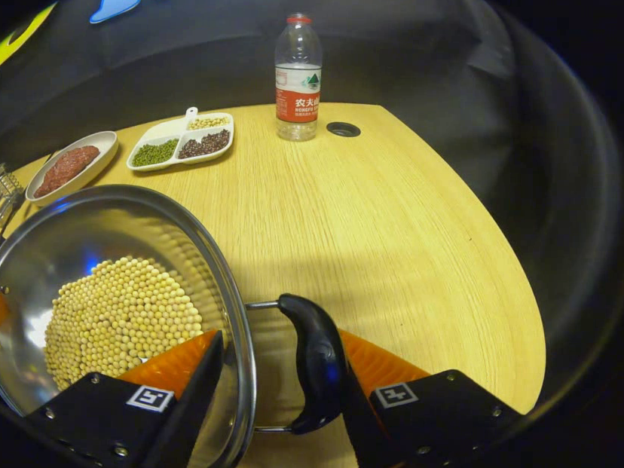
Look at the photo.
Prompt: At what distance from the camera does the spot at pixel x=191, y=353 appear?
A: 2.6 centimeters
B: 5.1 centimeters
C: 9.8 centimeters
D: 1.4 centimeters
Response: C

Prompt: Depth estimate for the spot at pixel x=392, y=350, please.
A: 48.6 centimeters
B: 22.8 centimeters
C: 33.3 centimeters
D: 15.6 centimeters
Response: D

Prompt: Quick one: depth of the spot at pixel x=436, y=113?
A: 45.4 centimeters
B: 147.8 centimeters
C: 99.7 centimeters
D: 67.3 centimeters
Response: A

